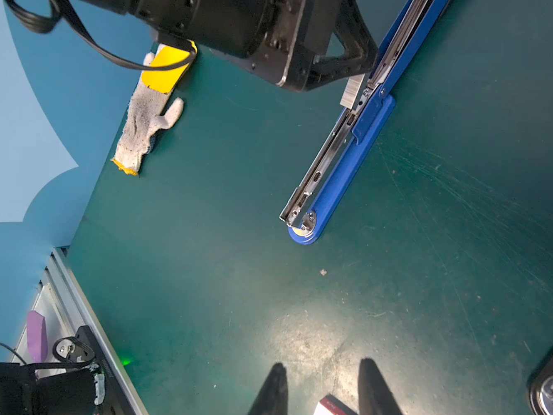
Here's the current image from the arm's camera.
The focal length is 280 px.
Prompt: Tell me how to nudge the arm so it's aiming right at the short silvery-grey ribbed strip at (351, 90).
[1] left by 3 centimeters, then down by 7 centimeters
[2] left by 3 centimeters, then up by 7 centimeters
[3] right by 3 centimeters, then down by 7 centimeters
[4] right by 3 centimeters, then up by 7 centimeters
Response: [4] right by 3 centimeters, then up by 7 centimeters

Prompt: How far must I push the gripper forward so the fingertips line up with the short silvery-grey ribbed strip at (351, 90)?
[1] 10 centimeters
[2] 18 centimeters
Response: [2] 18 centimeters

